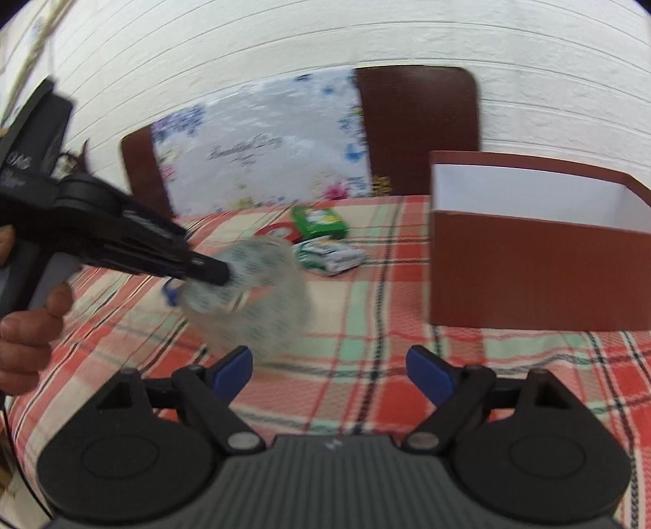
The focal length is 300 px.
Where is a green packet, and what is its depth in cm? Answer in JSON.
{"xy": [315, 221], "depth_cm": 36.7}
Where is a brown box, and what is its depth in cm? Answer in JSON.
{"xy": [536, 243], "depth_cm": 16.0}
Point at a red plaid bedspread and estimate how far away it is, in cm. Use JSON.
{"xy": [342, 379], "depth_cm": 20.0}
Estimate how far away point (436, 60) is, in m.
0.376
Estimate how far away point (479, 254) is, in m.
0.180
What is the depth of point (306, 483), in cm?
4.4
